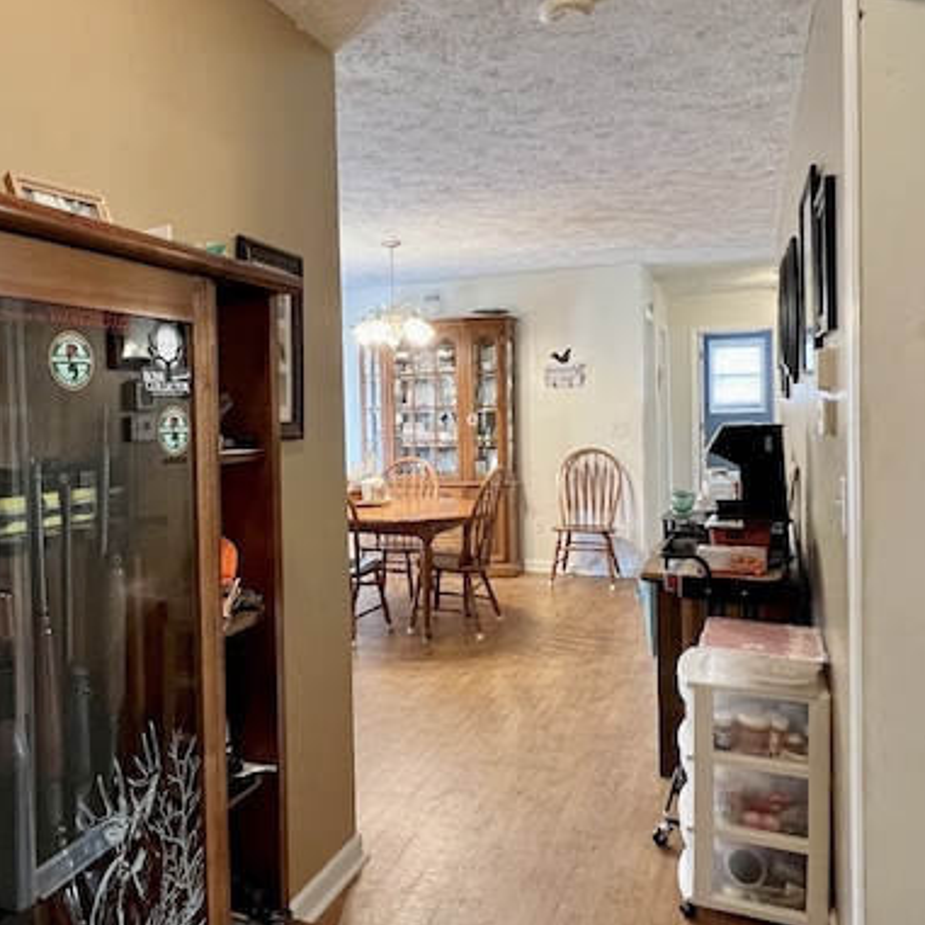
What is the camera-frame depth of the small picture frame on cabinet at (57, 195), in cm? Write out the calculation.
Edge pixels: (4, 184), (108, 211)
Actual span across the line of sight ≈ 17.6 cm
Apparent span = sqrt((108 - 4)^2 + (211 - 184)^2) = 107 px
Focal length ≈ 850 px
Depth = focal length * actual span / apparent span = 850 * 17.6 / 107 = 139.8 cm
